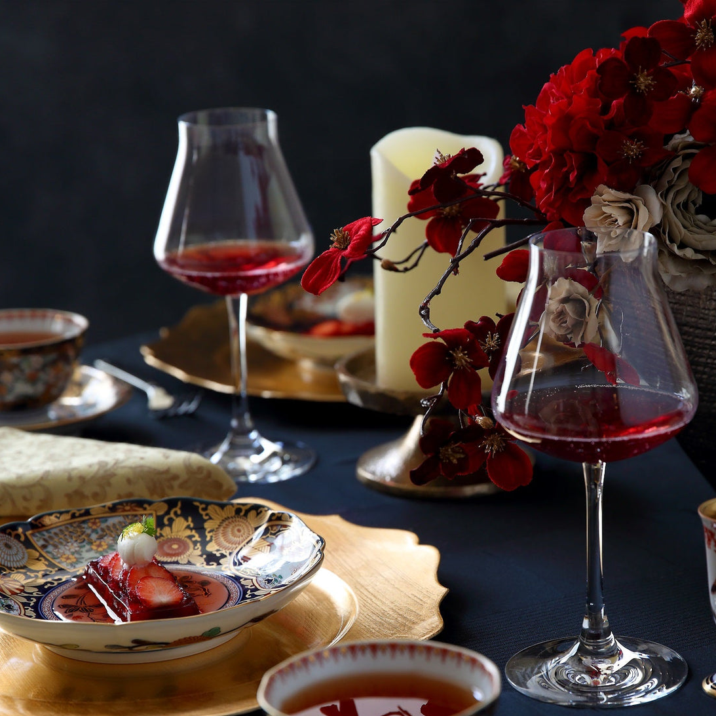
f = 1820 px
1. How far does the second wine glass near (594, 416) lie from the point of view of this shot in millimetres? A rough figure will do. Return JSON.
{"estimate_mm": 806}
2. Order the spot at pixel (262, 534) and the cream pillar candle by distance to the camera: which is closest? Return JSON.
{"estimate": "spot at pixel (262, 534)"}
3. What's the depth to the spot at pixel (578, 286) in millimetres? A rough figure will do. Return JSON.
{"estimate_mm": 780}
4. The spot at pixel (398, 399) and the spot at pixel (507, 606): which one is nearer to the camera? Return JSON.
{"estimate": "spot at pixel (507, 606)"}
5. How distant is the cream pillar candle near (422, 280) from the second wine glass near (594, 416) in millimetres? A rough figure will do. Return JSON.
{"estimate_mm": 361}
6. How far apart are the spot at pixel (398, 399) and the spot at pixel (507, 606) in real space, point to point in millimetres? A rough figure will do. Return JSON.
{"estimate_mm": 221}
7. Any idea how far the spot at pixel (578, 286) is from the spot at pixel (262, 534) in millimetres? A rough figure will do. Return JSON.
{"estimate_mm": 240}
